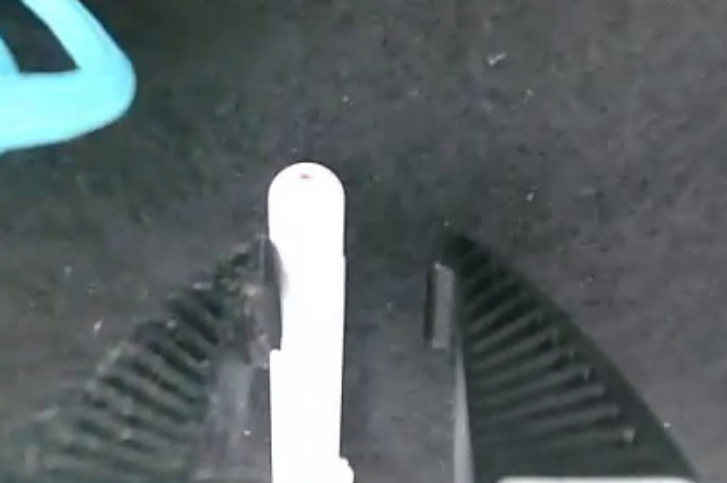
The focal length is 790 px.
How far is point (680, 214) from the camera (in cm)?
12.4
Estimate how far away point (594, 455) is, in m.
0.088
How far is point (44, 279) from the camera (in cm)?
13.1
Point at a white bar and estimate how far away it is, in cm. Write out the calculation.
Position in the image: (310, 475)
Edges: (270, 377), (340, 376)
Apparent size = sqrt((340 - 270)^2 + (377 - 376)^2) = 70 px
Actual size: about 1.2 cm
Depth = focal length * actual size / apparent size = 790 * 1.2 / 70 = 13.5 cm
